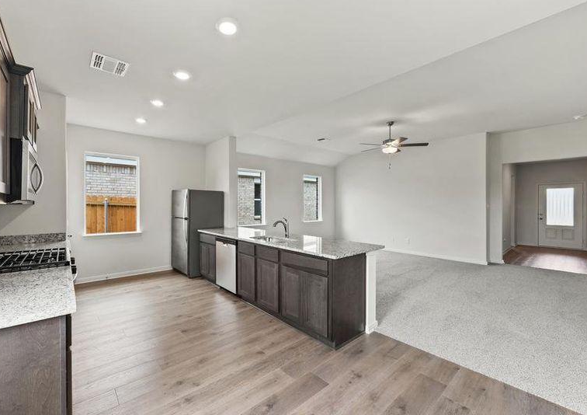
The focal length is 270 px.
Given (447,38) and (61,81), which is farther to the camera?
(61,81)

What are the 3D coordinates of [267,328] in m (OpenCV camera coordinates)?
(-0.29, 1.29, 2.97)

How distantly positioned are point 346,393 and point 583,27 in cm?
351

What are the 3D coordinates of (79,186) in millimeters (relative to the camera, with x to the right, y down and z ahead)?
(-3537, -343, 4338)

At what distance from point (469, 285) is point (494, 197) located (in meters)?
2.70

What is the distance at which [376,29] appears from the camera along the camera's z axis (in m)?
2.02

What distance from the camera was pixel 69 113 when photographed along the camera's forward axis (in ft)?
12.1

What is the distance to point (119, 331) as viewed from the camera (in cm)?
282

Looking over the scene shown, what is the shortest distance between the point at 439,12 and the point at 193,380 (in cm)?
316

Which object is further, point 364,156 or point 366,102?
point 364,156

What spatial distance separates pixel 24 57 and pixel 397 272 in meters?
5.88

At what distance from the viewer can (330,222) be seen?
8952mm

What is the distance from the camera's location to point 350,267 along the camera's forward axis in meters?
2.71

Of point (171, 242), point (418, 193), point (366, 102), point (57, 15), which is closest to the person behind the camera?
point (57, 15)

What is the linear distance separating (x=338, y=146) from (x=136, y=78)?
17.0 ft

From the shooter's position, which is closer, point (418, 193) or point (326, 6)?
point (326, 6)

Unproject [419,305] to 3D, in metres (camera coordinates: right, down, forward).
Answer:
(1.63, 1.26, 3.69)

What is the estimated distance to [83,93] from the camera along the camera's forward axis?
3.04m

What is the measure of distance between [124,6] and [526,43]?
3341 mm

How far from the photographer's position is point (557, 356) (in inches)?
100

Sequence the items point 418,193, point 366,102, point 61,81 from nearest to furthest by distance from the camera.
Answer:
1. point 61,81
2. point 366,102
3. point 418,193

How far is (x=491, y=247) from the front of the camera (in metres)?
6.24

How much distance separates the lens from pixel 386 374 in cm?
225
